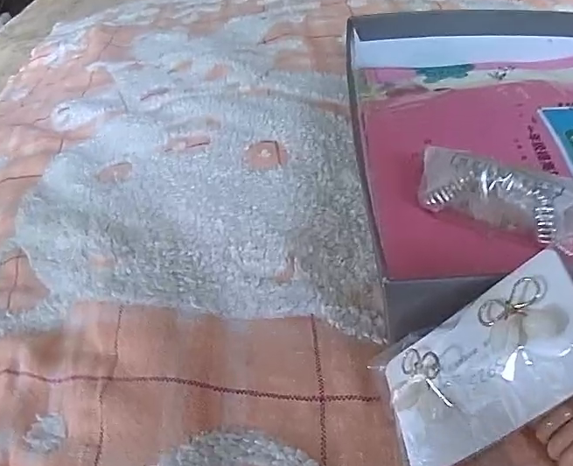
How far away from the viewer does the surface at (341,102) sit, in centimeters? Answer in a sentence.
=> Looking through the camera, the surface at (341,102) is about 31.2 centimeters away.
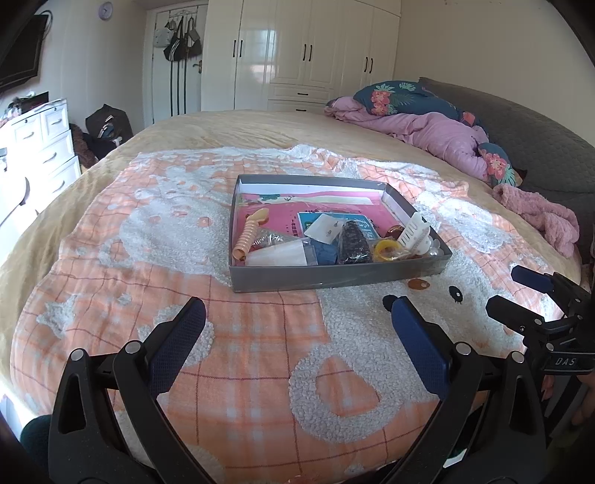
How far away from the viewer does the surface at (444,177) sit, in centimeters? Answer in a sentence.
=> Looking through the camera, the surface at (444,177) is about 70.4 centimeters away.
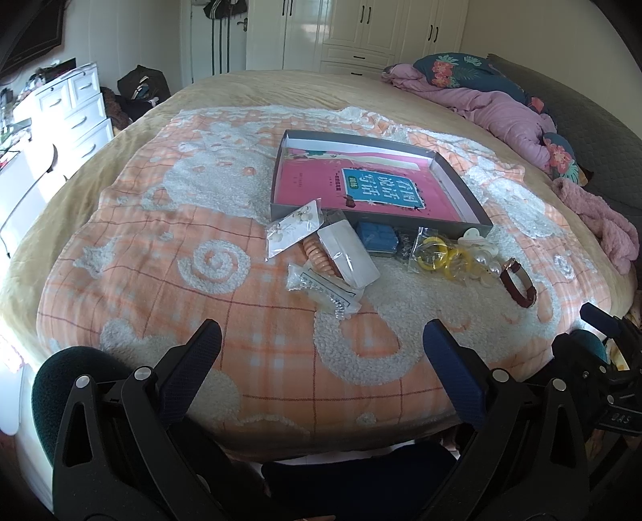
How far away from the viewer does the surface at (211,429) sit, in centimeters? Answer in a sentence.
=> Looking through the camera, the surface at (211,429) is about 15.1 centimeters away.
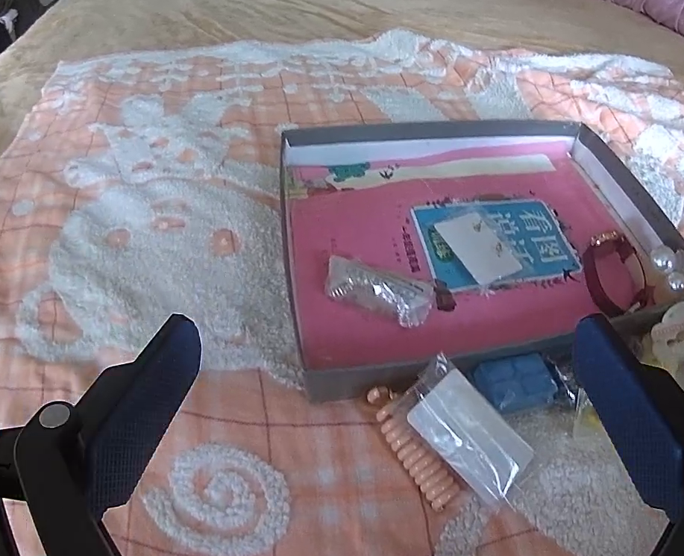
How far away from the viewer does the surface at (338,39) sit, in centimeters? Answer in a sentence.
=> Looking through the camera, the surface at (338,39) is about 62.0 centimeters away.
